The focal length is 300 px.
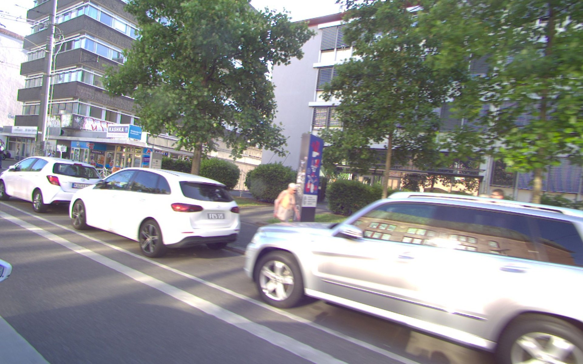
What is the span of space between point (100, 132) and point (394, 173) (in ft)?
82.1

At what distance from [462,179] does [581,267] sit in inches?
648

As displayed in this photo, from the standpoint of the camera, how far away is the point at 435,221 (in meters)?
3.20

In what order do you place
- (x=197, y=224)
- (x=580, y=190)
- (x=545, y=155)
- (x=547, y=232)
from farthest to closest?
(x=580, y=190) > (x=545, y=155) > (x=197, y=224) > (x=547, y=232)

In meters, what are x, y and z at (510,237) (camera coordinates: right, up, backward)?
(2.09, -0.44, -2.87)

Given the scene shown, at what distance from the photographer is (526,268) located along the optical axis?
269cm

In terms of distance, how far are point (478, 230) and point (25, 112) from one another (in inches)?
2199

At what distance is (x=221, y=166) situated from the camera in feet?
58.5

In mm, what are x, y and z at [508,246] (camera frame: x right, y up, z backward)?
(1997, -497, -2769)

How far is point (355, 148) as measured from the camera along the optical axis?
12684 mm

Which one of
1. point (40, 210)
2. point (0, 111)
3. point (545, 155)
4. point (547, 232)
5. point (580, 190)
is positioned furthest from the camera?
point (0, 111)

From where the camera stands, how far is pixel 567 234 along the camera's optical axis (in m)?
3.57

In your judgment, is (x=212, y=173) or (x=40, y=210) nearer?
(x=40, y=210)

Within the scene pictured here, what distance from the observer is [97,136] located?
27.0 meters

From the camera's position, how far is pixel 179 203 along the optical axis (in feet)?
17.0

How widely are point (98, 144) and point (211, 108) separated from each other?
1789cm

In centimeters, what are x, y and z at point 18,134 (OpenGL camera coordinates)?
(-3033, 598, -3317)

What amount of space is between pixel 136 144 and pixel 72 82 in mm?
12678

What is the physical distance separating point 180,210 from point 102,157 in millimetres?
25531

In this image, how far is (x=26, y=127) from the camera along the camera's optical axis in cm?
3386

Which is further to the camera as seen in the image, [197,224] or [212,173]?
[212,173]

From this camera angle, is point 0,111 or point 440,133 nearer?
point 440,133

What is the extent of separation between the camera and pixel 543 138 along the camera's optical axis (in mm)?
6215
